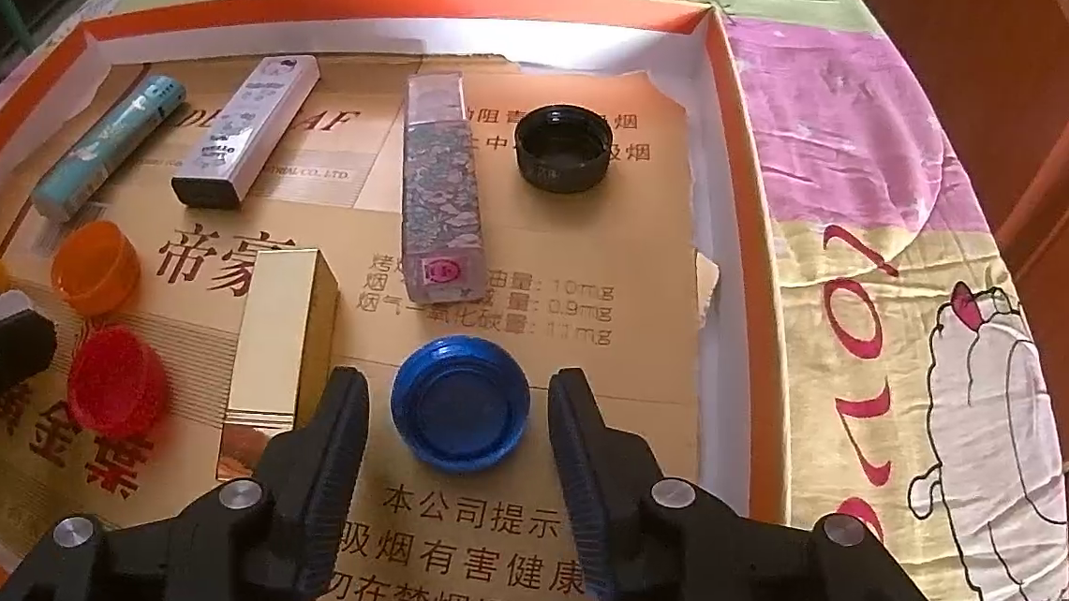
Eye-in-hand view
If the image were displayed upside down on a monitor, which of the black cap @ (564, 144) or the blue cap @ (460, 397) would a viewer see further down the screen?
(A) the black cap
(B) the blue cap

A

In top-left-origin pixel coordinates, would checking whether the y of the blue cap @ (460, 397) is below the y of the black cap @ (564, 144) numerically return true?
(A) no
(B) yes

A

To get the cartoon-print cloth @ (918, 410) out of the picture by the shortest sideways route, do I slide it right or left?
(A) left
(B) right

B

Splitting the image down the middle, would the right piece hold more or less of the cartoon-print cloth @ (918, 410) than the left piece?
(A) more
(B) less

A

